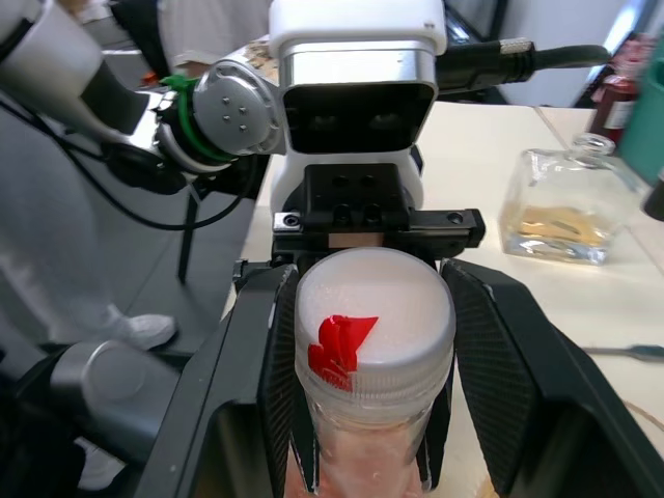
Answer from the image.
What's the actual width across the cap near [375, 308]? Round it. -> ~3 centimetres.
